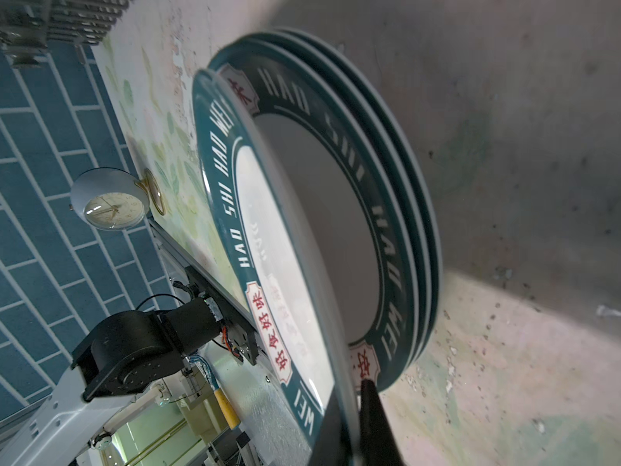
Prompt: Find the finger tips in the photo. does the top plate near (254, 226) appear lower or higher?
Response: higher

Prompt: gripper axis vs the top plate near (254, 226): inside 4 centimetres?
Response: no

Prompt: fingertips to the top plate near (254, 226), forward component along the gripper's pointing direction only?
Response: 10.0 centimetres

